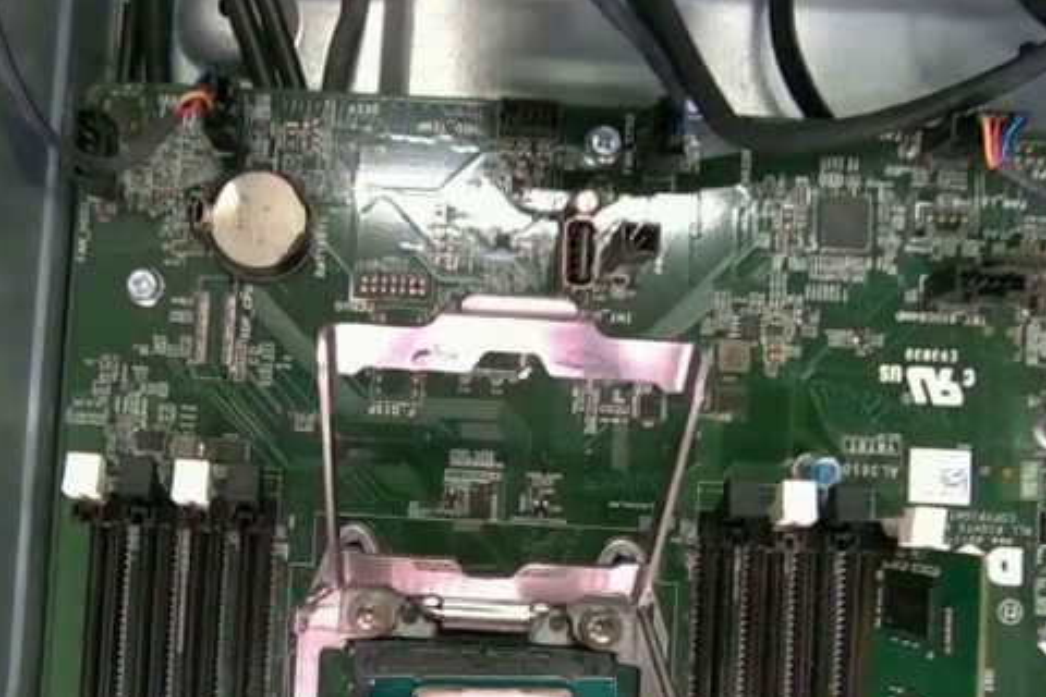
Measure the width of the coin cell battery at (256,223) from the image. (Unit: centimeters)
2.1 cm

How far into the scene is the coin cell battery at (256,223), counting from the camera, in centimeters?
17.5 cm

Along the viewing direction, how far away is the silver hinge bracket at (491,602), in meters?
0.171 m

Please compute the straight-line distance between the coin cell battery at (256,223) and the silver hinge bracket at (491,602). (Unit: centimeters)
9.0 cm

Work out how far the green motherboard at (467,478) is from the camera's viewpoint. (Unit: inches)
7.1 in

